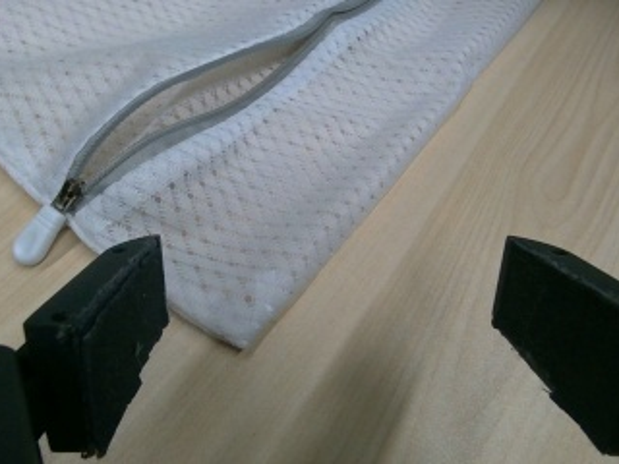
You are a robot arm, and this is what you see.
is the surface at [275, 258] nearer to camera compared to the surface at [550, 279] No.
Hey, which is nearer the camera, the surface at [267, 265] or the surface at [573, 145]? The surface at [267, 265].
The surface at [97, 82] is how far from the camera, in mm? 165 millimeters.
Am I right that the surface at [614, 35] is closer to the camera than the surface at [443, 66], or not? No.
